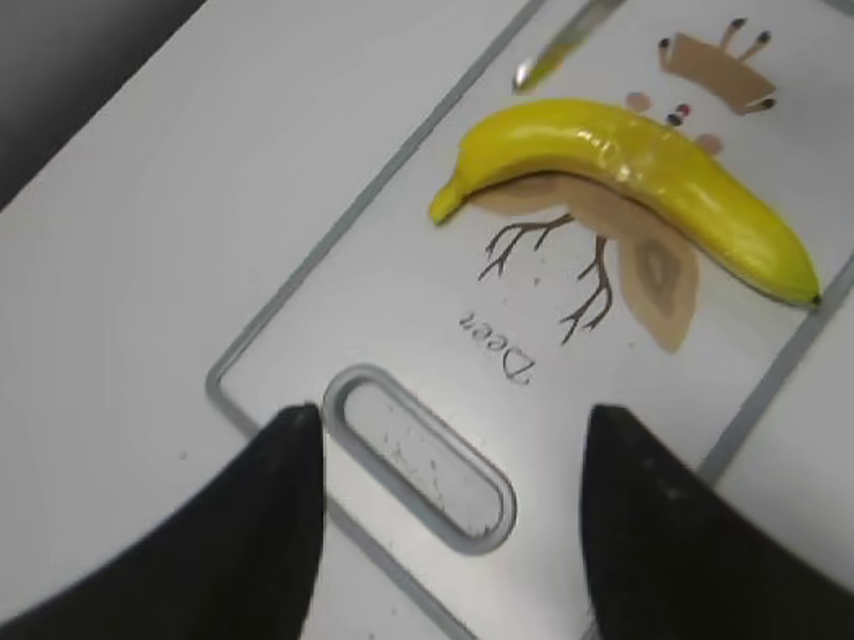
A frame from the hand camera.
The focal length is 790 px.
How far would the fingers have to move in a straight line to touch the banana at (604, 143)?
(A) 6 centimetres
(B) 28 centimetres
(C) 13 centimetres
Answer:
(B) 28 centimetres
